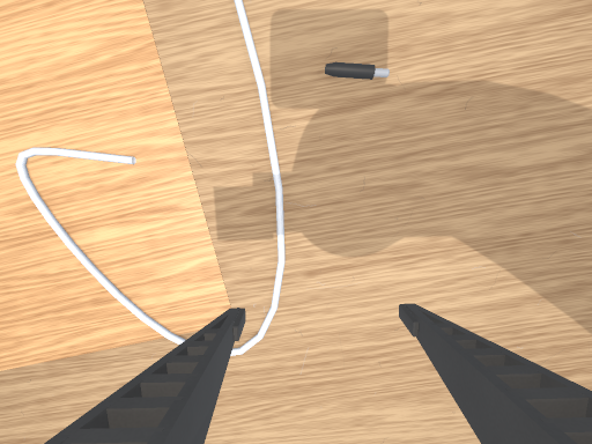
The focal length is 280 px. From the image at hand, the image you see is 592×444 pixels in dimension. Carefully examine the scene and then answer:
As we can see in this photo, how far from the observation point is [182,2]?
0.20 meters

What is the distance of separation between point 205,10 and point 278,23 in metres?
0.05

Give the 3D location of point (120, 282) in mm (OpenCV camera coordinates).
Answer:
(-148, 51, 239)

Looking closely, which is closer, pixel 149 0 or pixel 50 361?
pixel 149 0

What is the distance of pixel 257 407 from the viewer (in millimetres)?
258

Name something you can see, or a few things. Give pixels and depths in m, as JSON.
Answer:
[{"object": "plug", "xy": [355, 71], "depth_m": 0.198}]

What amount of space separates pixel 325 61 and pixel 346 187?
0.09 m

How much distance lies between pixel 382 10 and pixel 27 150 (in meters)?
0.28

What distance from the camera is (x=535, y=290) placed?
0.763 feet

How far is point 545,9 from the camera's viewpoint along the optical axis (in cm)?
19.7

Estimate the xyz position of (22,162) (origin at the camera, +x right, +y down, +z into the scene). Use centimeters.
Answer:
(-21.1, -4.6, 21.8)

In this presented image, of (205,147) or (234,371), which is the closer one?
(205,147)

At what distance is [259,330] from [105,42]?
24.9 centimetres

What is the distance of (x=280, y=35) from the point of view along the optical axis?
203 mm

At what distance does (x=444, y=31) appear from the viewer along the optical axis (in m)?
0.20

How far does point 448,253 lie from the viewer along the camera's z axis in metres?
0.23

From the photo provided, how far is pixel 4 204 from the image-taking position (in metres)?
0.23
